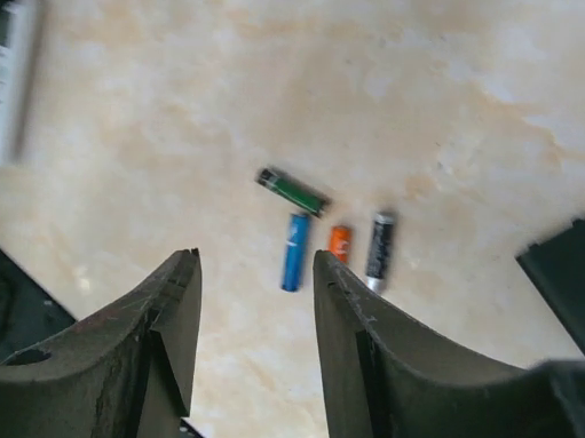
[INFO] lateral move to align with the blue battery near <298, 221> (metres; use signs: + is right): +0.02
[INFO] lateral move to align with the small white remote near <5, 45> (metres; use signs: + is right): -0.18
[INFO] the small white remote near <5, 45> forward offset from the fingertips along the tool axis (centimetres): 23
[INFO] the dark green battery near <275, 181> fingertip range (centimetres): 13
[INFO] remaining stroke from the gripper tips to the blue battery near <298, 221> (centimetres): 8
